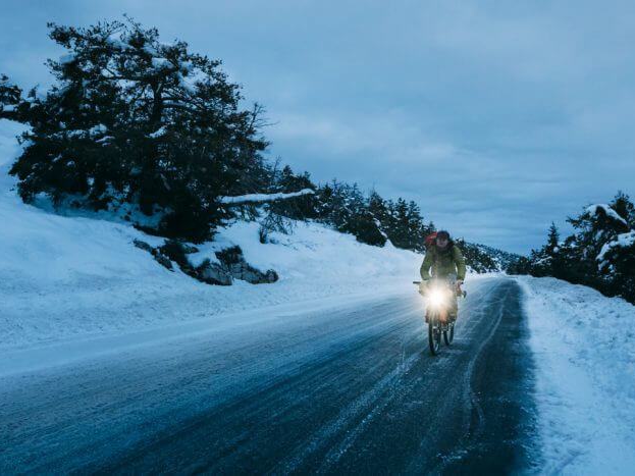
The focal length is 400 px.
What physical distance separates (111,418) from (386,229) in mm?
67202

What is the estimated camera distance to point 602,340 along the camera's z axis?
25.6 ft

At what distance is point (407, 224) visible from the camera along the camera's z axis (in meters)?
76.9

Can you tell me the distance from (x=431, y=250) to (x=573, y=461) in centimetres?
511

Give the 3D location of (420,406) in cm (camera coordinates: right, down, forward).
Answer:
(117, 192, 456)

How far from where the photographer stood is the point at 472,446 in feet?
11.7

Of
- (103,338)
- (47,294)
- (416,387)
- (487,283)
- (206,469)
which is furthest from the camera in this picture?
(487,283)

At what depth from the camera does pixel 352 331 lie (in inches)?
363

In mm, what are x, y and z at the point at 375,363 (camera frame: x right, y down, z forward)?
(934, 2013, 6441)

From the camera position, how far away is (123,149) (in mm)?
15883

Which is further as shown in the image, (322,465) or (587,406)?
(587,406)

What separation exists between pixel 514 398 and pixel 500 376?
3.39 feet

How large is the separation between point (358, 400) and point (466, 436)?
1.31 m

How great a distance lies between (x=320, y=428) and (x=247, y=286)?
13808 mm

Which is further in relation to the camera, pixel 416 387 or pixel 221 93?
pixel 221 93

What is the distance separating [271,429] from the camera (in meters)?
3.80

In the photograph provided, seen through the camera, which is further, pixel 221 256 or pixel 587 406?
pixel 221 256

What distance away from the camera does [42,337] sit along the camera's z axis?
8.06m

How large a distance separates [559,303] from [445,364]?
12.2m

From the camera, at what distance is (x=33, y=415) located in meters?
4.15

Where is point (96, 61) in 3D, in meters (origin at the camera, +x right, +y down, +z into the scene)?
(-9.59, -7.65, 17.53)

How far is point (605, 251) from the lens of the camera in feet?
58.6

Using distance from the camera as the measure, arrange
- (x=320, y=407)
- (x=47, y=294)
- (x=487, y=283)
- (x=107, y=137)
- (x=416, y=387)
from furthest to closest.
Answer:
(x=487, y=283) → (x=107, y=137) → (x=47, y=294) → (x=416, y=387) → (x=320, y=407)
